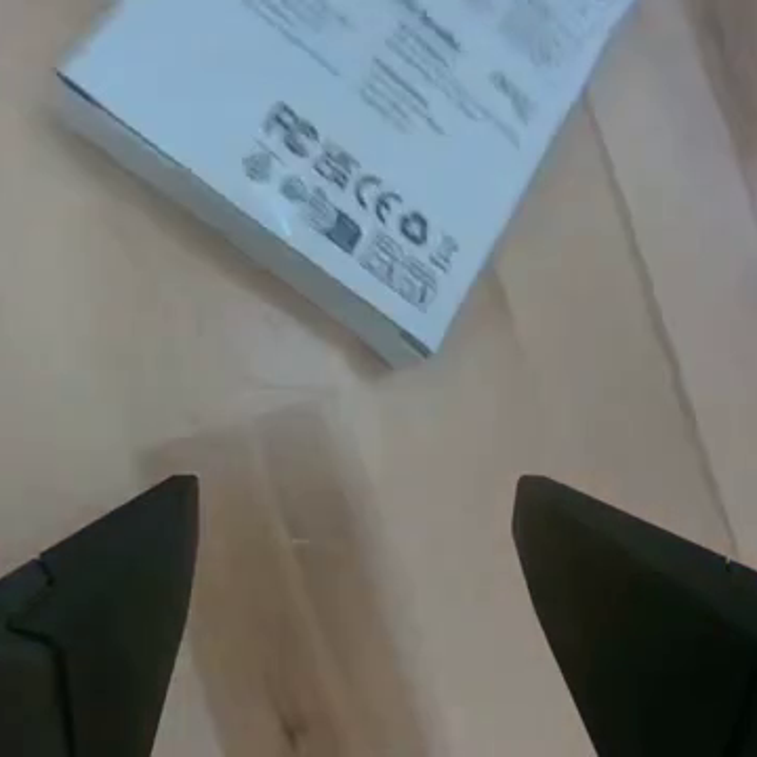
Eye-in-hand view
What distance lies between the box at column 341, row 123 and the tips of the gripper, in inches?
=> 2.8 inches.
